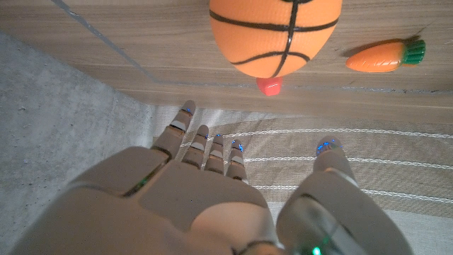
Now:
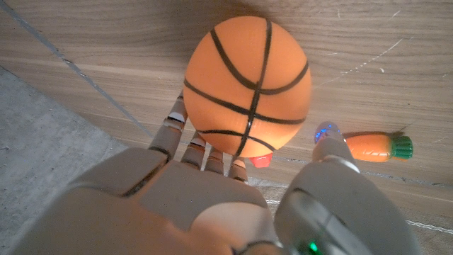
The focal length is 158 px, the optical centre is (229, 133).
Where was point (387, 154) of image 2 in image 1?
[398, 61]
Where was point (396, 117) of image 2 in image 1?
[416, 17]
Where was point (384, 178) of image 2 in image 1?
[386, 93]
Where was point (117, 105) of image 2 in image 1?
[116, 49]
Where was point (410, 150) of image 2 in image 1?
[422, 54]
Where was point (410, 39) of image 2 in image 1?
out of view
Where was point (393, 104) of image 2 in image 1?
[418, 0]
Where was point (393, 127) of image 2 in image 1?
[410, 31]
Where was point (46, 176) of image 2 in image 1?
[69, 131]
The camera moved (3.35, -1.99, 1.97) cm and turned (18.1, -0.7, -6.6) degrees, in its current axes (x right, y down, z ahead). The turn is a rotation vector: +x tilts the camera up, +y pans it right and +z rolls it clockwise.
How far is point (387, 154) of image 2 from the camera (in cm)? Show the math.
In image 1: (398, 61)
Lens distortion: small, but non-square pixels can throw off triangulation
Estimated depth ~ 24.9 cm
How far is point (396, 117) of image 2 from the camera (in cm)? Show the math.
In image 1: (416, 17)
Lens distortion: small, but non-square pixels can throw off triangulation
Estimated depth ~ 21.3 cm
